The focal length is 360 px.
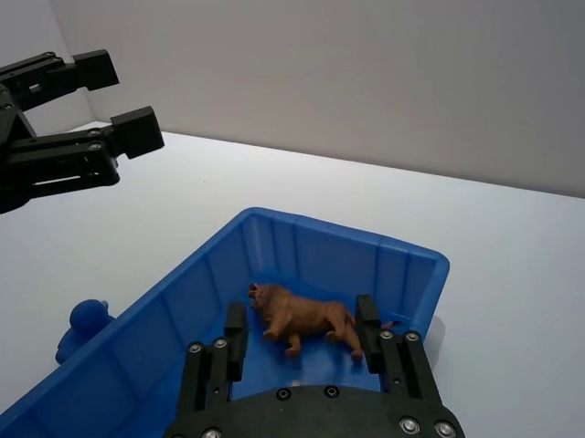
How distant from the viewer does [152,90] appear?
694 mm

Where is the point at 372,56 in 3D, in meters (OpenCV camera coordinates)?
(0.105, -0.212, 0.464)

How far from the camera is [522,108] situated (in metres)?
0.41

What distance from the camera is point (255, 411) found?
106 mm

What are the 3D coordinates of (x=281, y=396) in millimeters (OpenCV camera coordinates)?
(-3, 55, 111)

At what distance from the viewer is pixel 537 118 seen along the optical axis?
0.41 metres

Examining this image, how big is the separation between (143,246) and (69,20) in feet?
1.81

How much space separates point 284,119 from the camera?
583 mm

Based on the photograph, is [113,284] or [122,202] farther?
[122,202]

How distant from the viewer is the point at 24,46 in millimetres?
666

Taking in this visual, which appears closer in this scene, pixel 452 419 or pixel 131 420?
pixel 452 419

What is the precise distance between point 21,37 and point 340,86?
60.7cm

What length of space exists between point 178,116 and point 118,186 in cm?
21.5

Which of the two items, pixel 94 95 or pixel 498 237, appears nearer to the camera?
pixel 498 237

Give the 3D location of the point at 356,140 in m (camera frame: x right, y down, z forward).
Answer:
(0.098, -0.119, 0.539)

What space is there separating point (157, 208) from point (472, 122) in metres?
0.42

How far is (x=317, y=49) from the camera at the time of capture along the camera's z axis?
494 mm

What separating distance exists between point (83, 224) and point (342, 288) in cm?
35.8

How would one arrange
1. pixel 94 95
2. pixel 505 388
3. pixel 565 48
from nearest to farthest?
pixel 505 388 → pixel 565 48 → pixel 94 95

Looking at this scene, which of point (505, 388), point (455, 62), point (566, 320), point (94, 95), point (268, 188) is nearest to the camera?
point (505, 388)

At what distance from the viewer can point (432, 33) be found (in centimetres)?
41.7

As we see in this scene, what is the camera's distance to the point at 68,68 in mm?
198

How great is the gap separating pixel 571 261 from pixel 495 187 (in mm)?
141
